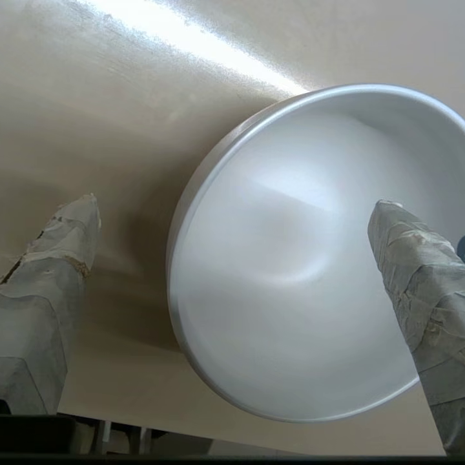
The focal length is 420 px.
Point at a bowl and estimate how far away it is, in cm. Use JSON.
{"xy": [285, 323], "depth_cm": 17.4}
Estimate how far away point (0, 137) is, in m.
0.16
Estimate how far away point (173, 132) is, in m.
0.17
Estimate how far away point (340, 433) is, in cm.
24.9
